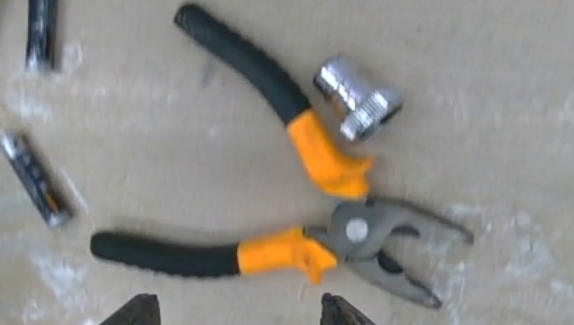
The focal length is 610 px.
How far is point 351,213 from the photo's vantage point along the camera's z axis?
0.222 metres

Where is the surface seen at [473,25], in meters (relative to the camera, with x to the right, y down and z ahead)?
(0.065, -0.048, 0.223)

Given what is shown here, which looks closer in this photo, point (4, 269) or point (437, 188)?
point (437, 188)

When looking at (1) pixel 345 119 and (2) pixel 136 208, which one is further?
(2) pixel 136 208

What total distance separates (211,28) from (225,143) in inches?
1.73

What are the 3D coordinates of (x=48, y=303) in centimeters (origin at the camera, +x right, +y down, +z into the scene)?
(-10.3, 6.1, 25.3)

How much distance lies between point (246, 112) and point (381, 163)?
5.4 cm

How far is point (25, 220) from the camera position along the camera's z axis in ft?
0.822

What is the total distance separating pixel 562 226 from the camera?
227mm

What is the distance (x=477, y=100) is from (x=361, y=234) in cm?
6.4

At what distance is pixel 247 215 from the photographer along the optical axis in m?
0.239

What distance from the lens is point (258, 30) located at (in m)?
0.231

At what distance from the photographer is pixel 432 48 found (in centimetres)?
22.5

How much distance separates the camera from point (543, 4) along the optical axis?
21.9 centimetres

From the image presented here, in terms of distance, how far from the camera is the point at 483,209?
9.02 inches

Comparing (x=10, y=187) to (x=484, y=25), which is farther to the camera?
(x=10, y=187)

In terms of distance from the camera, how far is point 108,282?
0.818 ft

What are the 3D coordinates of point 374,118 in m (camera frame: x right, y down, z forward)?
(0.029, -0.014, 0.208)

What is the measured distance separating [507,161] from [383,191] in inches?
1.77

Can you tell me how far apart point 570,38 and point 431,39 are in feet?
0.153

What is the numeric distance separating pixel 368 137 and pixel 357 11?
46 mm
